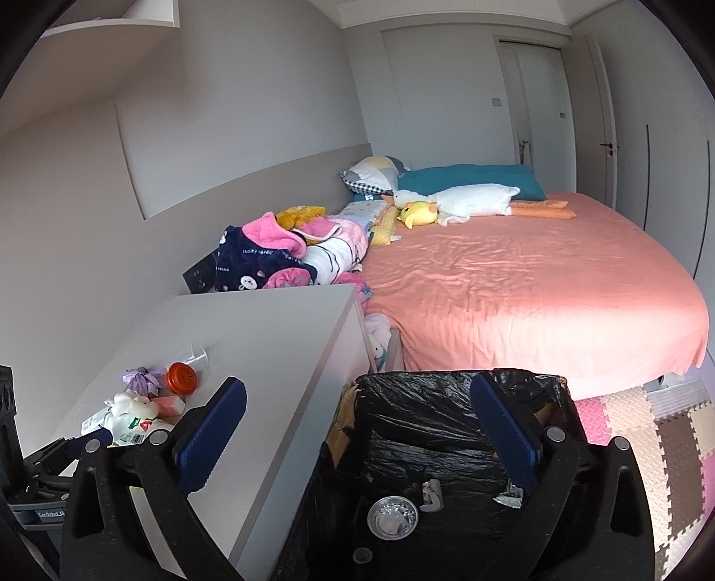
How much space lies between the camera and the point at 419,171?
1.84 meters

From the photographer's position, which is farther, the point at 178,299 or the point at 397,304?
the point at 397,304

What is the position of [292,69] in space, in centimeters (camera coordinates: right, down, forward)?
(-36.3, -129.5, 109.3)

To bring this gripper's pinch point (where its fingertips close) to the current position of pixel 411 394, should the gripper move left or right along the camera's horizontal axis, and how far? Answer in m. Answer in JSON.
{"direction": "right", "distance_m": 0.078}

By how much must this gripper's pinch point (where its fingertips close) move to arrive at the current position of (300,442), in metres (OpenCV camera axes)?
(-0.062, 0.116, 0.133)

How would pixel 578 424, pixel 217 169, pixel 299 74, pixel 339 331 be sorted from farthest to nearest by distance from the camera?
1. pixel 299 74
2. pixel 217 169
3. pixel 339 331
4. pixel 578 424

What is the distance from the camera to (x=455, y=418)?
0.38 metres

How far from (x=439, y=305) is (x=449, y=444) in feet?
1.59

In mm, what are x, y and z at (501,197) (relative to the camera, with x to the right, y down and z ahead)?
(813, -585, 1323)

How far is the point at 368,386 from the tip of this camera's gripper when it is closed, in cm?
28.4

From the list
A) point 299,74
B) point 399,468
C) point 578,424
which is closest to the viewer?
point 578,424

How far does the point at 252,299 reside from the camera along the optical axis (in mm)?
488

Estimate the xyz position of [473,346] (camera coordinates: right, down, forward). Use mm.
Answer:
(358, 140, 787)

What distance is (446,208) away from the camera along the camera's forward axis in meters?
1.42

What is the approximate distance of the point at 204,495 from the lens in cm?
17.9

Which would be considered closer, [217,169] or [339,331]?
[339,331]

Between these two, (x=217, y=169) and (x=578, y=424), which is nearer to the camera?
(x=578, y=424)

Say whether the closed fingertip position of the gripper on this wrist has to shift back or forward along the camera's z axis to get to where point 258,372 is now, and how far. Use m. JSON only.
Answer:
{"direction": "forward", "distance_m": 0.189}

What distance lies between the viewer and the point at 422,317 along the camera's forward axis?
821 mm

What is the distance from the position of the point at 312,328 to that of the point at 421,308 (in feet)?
1.74

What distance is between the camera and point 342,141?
1846 millimetres

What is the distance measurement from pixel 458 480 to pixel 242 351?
0.42 meters

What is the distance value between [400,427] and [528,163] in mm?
4181

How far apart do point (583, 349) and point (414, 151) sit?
2.52 meters

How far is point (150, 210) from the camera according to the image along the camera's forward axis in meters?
0.51

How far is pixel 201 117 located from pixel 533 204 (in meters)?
1.70

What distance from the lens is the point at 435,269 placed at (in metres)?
1.00
